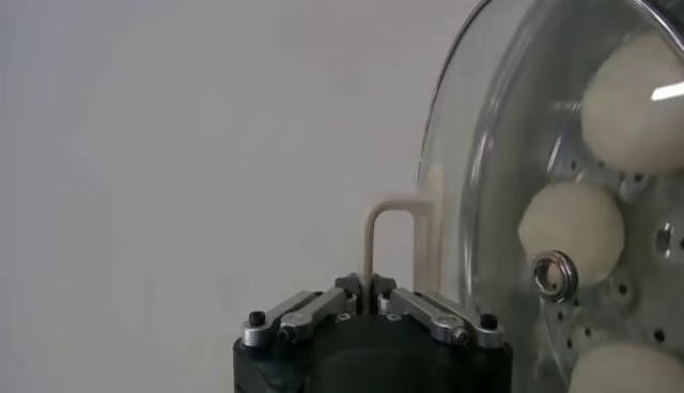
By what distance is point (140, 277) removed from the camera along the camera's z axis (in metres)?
0.529

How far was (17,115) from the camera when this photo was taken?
512mm

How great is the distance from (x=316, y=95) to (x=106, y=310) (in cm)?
45.7

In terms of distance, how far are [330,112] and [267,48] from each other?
0.419 feet

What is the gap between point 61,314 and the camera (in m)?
0.534

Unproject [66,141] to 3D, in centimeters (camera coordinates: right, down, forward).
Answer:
(-41.2, -8.4, 51.8)

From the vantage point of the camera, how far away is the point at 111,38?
19.98 inches

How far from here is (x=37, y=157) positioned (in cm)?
51.8

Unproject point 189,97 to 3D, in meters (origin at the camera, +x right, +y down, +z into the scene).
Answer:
(-0.225, -0.147, 0.511)

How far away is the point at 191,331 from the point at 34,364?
10.01 inches

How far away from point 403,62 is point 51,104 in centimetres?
52.2

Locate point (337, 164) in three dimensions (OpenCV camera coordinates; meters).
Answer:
(-0.009, -0.049, 0.524)

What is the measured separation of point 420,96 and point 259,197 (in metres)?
0.282

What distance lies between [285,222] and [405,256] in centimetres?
18.9

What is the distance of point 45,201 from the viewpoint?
0.523 metres

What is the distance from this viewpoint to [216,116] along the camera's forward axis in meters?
0.510

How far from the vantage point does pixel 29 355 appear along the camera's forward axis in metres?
0.540

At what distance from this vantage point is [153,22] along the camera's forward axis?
19.91 inches
